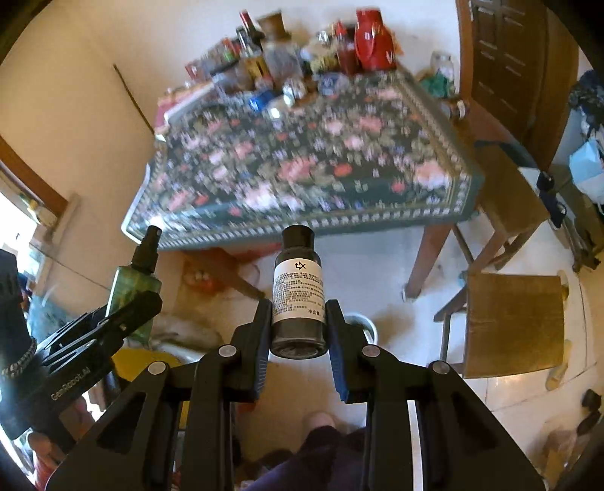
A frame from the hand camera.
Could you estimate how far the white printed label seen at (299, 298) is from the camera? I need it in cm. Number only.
11.0
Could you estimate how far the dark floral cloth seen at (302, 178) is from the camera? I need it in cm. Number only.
34.3
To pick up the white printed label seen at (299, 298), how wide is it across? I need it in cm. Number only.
2.5
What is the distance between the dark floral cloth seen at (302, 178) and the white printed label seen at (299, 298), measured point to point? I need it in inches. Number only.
10.6
